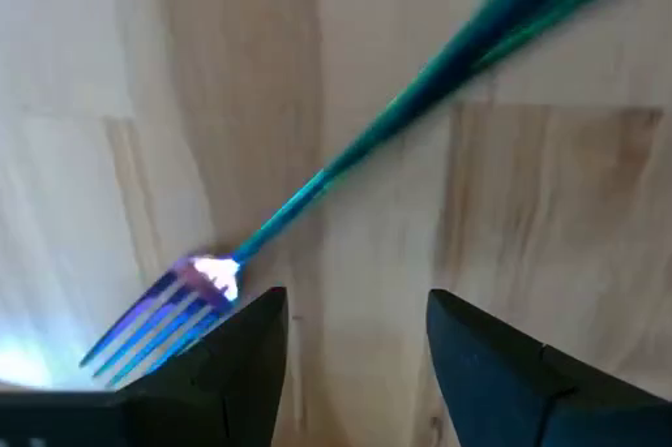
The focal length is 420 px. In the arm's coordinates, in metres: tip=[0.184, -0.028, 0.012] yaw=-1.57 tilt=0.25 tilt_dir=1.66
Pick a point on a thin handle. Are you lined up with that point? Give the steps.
Thin handle: pixel (499, 30)
Spot straight below the gripper: (376, 280)
Error right in the image ≈ 0.025 m
Error up in the image ≈ 0.067 m
Image right, in the arm's axes = (cos(yaw), sin(yaw)) = (cos(-1.57), sin(-1.57)) = (0.001, -1.000)
Image up, in the arm's axes = (-sin(yaw), cos(yaw)) = (1.000, 0.001)
Move = error right * image right + error up * image up = 0.025 * (0.001, -1.000) + 0.067 * (1.000, 0.001) = (0.067, -0.025) m
Goal = tip + move = (0.184, -0.028) + (0.067, -0.025) = (0.251, -0.053) m
Distance to move = sqrt(0.067^2 + (-0.025)^2) = 0.072 m
Lined up (within 0.02 m)? 0.072 >= 0.02, so no
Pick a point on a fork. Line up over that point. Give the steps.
Fork: pixel (195, 292)
Spot straight below the gripper: (376, 280)
Error right in the image ≈ -0.062 m
Error up in the image ≈ -0.012 m
Image right, in the arm's axes = (cos(yaw), sin(yaw)) = (cos(-1.57), sin(-1.57)) = (0.001, -1.000)
Image up, in the arm's axes = (-sin(yaw), cos(yaw)) = (1.000, 0.001)
Move = error right * image right + error up * image up = -0.062 * (0.001, -1.000) + (-0.012) * (1.000, 0.001) = (-0.012, 0.062) m
Goal = tip + move = (0.184, -0.028) + (-0.012, 0.062) = (0.172, 0.034) m
Distance to move = sqrt((-0.012)^2 + 0.062^2) = 0.063 m
Lined up already (within 0.02 m)? 0.063 >= 0.02, so no
